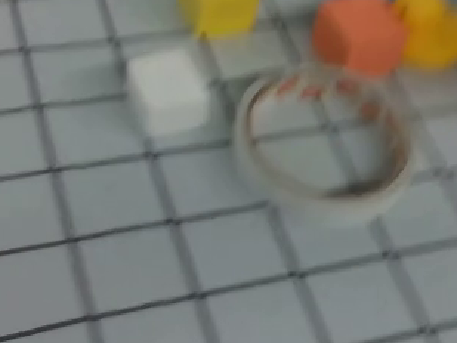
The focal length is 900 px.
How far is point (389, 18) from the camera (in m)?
0.480
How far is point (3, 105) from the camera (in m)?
0.451
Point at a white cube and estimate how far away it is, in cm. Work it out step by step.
Position in the image: (167, 89)
Edges: (158, 53), (178, 131)
Size in the image = √((178 − 158)² + (131 − 53)²) = 81 px
Physical size ≈ 4.1 cm
Depth = focal length × physical size / size in the image = 900 × 4.1 / 81 = 45.6 cm
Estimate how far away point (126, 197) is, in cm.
42.7
